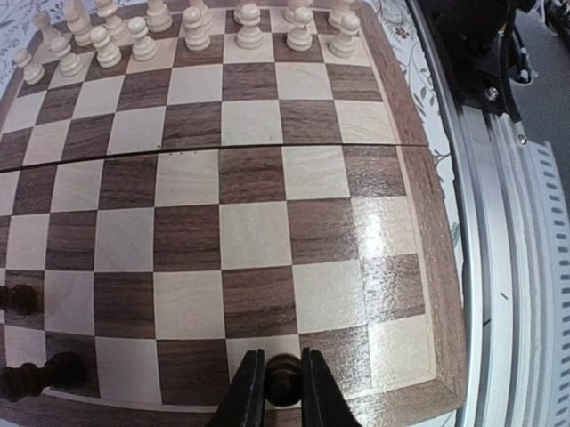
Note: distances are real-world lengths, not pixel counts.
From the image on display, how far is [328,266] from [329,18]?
166 millimetres

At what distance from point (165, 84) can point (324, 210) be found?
11.3cm

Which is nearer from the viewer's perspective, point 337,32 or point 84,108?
point 84,108

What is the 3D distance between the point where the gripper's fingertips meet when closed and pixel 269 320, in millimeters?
29

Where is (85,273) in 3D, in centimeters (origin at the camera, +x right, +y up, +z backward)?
(-9.1, -3.0, -11.9)

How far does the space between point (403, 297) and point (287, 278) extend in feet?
0.180

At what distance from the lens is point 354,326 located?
123mm

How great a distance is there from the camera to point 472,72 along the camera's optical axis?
0.209 metres

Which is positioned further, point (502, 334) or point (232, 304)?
point (502, 334)

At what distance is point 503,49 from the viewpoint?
0.165 m

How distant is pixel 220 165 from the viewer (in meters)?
0.141

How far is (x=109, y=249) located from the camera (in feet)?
0.405

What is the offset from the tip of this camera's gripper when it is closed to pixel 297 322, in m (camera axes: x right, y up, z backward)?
(0.006, 0.004, -0.028)

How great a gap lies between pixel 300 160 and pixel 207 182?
0.046 meters

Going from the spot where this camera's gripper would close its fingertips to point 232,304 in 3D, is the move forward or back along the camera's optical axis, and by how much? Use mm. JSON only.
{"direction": "forward", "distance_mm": 28}

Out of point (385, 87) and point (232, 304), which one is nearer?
point (232, 304)

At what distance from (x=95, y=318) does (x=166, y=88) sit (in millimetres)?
125

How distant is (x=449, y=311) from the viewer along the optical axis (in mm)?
127

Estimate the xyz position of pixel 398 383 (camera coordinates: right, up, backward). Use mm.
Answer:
(53, -79, -115)

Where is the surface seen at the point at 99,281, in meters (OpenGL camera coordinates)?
(-0.083, -0.033, -0.118)

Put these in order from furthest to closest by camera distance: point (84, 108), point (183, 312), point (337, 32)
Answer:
point (337, 32), point (84, 108), point (183, 312)

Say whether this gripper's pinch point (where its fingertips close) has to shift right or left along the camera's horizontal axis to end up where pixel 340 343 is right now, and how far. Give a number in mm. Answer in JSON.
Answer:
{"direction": "right", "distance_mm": 25}

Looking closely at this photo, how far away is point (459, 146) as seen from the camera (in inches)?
7.46

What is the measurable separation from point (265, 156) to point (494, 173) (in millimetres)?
169

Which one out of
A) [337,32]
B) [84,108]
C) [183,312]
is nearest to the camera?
[183,312]

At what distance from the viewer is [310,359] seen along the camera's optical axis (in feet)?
0.269

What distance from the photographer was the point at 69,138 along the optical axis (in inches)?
5.48
